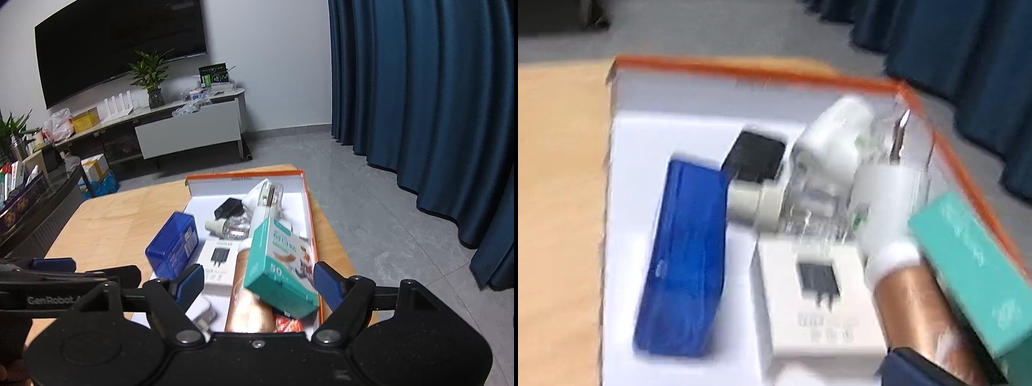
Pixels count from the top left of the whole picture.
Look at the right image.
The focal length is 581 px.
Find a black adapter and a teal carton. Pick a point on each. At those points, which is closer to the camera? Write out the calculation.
Black adapter: at (758, 157), depth: about 36.9 cm
Teal carton: at (979, 281), depth: about 24.2 cm
Depths: 24.2 < 36.9
Answer: teal carton
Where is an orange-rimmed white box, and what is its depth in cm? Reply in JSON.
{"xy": [754, 69], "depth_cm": 39.1}
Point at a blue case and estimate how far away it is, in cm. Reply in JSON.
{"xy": [685, 266], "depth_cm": 25.2}
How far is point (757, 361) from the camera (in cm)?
28.4
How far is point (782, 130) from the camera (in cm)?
40.3
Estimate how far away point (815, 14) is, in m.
1.62
